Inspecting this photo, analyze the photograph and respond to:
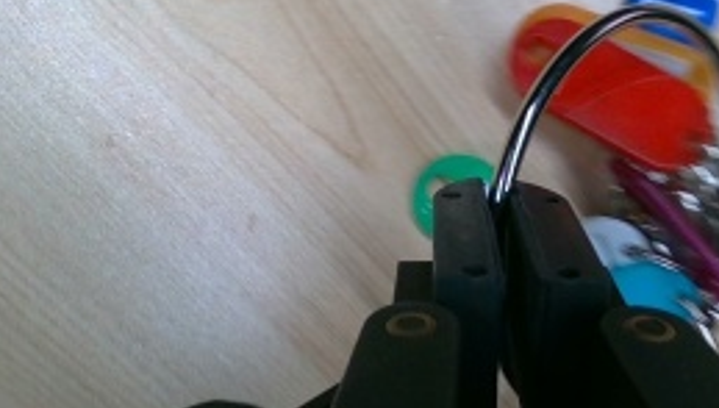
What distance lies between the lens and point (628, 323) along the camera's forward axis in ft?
0.230

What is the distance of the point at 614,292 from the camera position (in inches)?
3.06

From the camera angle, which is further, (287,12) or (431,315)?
(287,12)

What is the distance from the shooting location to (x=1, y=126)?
141mm

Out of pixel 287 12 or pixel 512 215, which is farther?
pixel 287 12

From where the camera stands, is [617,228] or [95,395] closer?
[617,228]

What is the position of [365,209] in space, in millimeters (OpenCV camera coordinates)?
(2, 1, 143)

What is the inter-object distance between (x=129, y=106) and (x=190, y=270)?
0.127ft

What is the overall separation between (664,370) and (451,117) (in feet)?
0.289

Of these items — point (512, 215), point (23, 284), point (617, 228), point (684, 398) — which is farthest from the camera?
point (23, 284)

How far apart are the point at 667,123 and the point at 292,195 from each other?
8.5 cm

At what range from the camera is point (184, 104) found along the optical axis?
14.0 cm

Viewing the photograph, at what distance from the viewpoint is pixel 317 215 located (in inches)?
5.64

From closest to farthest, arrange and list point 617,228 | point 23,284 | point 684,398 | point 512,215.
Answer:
point 684,398 < point 512,215 < point 617,228 < point 23,284

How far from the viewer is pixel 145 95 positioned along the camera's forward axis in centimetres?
14.0

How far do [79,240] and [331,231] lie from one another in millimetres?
56

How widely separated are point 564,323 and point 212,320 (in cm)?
9.5

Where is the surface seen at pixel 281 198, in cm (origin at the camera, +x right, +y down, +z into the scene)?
(-1.7, -0.1, 14.3)

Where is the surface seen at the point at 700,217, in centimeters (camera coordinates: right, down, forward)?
(7.4, 0.3, 12.2)

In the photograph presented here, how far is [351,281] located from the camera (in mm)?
145

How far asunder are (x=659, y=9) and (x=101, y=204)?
0.131 m

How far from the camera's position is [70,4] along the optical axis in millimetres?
137

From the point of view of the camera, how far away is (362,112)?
0.458 ft
